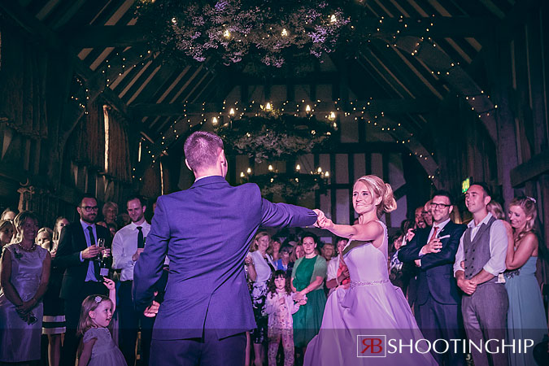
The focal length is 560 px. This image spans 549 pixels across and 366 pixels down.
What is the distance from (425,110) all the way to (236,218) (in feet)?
35.9

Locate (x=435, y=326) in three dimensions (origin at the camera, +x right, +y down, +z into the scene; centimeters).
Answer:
(135, 120, 468)

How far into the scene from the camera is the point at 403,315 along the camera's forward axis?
317 centimetres

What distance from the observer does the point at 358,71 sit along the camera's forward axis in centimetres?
1656

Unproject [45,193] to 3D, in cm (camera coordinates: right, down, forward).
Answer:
(-343, 16, 842)

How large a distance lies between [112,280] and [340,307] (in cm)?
236

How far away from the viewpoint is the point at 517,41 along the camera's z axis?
7746mm

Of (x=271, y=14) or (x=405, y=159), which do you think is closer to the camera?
(x=271, y=14)

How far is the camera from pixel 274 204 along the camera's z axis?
95.0 inches

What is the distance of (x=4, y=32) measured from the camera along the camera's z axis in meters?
7.24

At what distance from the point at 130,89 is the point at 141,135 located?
1727 millimetres

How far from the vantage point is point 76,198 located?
10.2m

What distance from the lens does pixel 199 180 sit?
234cm

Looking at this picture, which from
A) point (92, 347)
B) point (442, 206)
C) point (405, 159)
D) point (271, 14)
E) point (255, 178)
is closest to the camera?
point (92, 347)

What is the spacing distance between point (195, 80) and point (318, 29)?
8803mm

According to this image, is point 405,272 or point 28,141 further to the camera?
point 28,141

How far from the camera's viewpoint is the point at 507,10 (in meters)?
7.93

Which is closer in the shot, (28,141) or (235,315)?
(235,315)

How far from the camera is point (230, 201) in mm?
2262

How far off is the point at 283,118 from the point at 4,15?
14.2 feet

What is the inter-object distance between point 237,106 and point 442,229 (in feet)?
24.8

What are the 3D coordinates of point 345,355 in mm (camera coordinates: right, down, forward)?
(389, 949, 3078)

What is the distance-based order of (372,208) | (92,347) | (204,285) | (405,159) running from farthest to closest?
(405,159) > (92,347) > (372,208) > (204,285)
